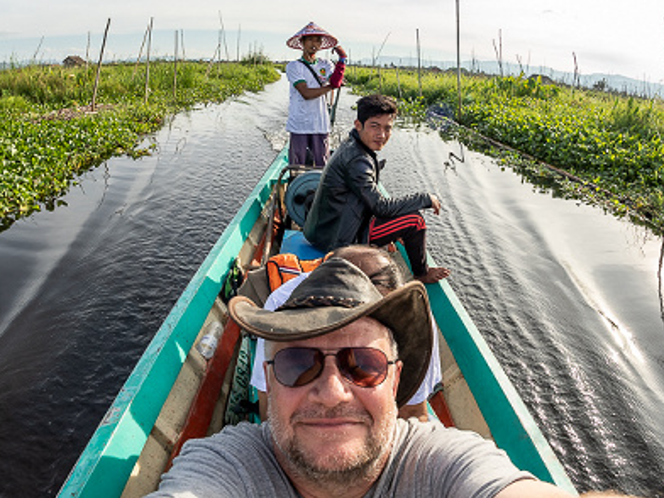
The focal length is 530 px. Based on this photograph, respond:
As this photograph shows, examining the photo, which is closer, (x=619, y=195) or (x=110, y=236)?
(x=110, y=236)

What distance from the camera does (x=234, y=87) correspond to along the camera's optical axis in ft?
92.2

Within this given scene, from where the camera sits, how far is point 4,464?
334 centimetres

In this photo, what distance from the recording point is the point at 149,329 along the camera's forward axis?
483 centimetres

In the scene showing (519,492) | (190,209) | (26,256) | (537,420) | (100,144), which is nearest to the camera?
(519,492)

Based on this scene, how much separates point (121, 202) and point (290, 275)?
6486 mm

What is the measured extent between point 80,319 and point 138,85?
1840 cm

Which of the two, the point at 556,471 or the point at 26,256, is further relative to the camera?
the point at 26,256

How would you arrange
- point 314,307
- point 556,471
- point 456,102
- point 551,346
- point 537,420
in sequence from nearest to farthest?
point 314,307, point 556,471, point 537,420, point 551,346, point 456,102

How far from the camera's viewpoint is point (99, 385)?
4065mm

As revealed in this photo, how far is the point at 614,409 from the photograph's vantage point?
161 inches

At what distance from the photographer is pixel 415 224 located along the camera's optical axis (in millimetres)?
4176

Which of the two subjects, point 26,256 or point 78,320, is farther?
point 26,256

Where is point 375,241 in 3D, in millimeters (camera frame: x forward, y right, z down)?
(4282, 347, -62)

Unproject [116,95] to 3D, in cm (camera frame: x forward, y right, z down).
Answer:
(1902, -773, -549)

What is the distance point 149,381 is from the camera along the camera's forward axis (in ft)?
8.24

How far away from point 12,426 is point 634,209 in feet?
28.4

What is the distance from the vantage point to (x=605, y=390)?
4.29 m

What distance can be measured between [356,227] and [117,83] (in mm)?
18771

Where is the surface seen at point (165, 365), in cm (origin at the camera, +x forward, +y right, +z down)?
(267, -83, 58)

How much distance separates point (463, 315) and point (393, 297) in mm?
1935

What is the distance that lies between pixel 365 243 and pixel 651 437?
2488 millimetres

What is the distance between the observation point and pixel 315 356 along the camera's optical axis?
5.28 ft
